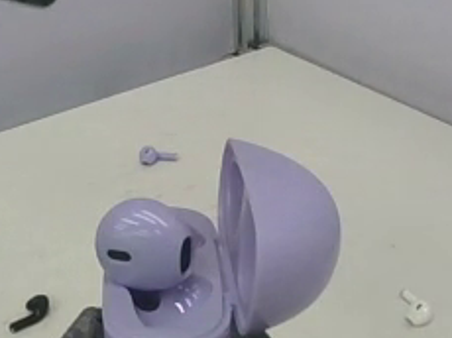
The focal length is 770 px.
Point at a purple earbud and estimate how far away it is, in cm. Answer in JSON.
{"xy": [142, 232], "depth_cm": 12.4}
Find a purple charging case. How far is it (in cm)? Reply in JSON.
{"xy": [264, 266], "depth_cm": 11.2}
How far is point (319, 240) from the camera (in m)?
0.12
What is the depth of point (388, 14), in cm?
73.9
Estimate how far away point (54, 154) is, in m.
0.68
